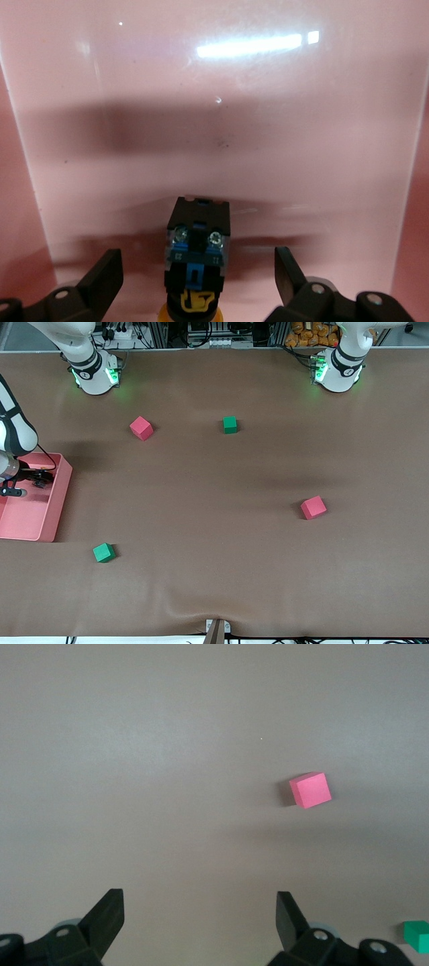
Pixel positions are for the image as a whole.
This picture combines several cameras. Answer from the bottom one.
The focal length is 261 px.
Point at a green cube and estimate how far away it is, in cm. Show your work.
Pixel: (417, 936)
Edge pixels: (415, 920), (415, 949)
Size in the image = 949 - 920 = 29 px
Physical size ≈ 6.6 cm
Depth = focal length * physical size / size in the image = 261 * 6.6 / 29 = 59.4 cm
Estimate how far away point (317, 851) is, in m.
0.62
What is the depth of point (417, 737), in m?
0.57
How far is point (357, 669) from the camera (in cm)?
55.1
